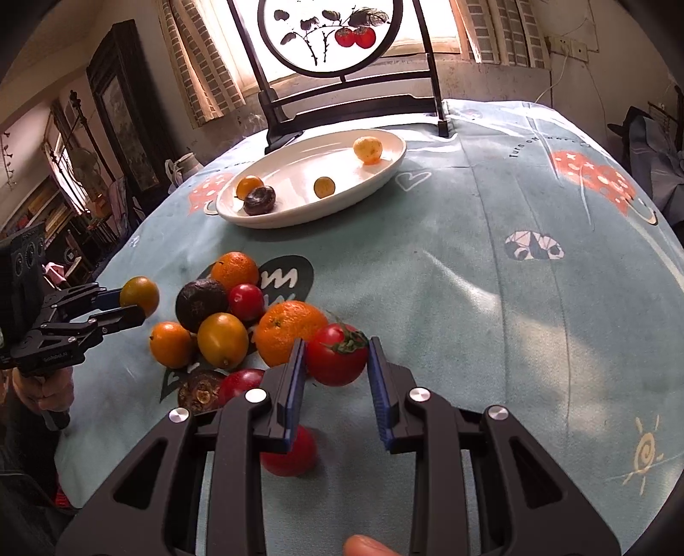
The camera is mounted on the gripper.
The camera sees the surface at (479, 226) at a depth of 0.192 m.
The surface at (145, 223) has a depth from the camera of 0.434 m.
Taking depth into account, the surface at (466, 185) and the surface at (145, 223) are 0.572 m apart.
